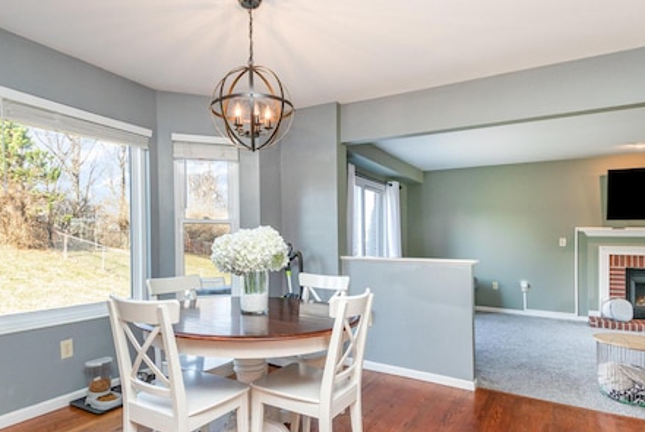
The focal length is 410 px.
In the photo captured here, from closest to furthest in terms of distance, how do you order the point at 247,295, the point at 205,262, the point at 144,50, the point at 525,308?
the point at 247,295, the point at 144,50, the point at 205,262, the point at 525,308

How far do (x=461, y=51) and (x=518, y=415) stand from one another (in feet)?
8.12

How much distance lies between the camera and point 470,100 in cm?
334

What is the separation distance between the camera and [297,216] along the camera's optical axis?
400 centimetres

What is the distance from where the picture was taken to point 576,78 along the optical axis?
2.98m

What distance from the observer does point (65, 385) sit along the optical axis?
273 cm

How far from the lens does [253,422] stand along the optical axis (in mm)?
2038

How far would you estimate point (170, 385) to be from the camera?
65.1 inches

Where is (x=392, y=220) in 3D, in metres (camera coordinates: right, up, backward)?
(1.06, -0.08, -6.36)

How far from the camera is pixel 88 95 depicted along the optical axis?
9.70 feet

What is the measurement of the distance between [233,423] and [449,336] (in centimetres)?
198

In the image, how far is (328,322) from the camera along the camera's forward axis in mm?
2060

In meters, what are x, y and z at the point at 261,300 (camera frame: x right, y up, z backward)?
(-0.34, -0.47, -2.25)

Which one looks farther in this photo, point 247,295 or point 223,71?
point 223,71

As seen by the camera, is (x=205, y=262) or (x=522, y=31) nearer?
(x=522, y=31)

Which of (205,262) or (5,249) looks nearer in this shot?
(5,249)

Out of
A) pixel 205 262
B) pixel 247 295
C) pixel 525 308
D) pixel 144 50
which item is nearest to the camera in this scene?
pixel 247 295

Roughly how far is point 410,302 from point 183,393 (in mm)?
2359

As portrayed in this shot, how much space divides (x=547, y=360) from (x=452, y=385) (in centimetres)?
135

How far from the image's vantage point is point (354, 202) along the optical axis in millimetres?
5306

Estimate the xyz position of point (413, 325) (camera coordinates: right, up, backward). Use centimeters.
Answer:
(78, -95, -357)

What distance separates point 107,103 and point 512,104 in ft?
9.98

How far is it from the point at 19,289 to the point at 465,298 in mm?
3226
